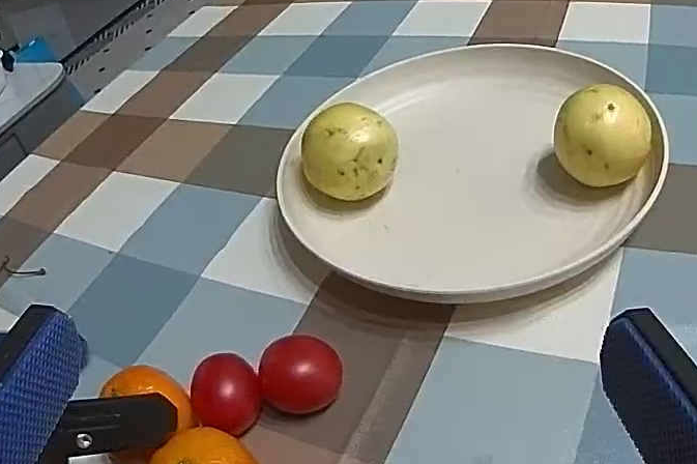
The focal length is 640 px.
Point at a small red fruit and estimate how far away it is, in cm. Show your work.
Pixel: (301, 372)
Endpoints: (259, 374), (342, 374)
Size in the image = 342 - 259 = 83 px
True size ≈ 3.0 cm
Distance from the camera = focal length * true size / size in the image = 640 * 3.0 / 83 = 23.1 cm
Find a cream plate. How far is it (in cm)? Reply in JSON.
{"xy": [480, 213], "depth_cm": 29.5}
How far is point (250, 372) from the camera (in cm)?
22.6
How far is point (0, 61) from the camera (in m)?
0.862
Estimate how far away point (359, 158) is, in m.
0.299
